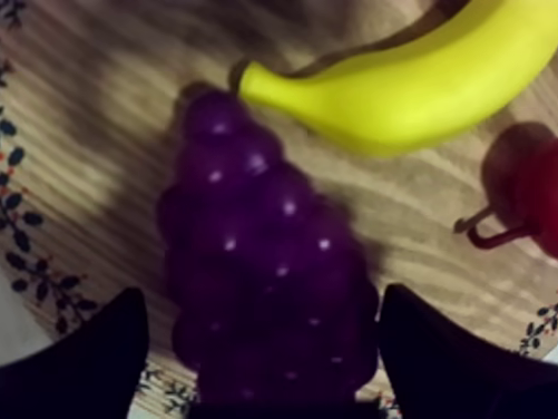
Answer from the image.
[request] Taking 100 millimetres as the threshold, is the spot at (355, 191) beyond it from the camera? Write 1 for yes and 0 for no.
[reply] 1
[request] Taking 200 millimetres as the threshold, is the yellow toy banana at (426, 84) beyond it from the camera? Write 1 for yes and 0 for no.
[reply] 0
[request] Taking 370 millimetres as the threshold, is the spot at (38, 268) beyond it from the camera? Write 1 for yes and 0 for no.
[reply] 0
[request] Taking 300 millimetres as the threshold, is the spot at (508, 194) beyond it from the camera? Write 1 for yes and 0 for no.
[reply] 0
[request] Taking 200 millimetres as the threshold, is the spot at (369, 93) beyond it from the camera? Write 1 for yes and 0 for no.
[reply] 0
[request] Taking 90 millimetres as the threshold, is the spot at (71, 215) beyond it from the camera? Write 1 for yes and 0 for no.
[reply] 1
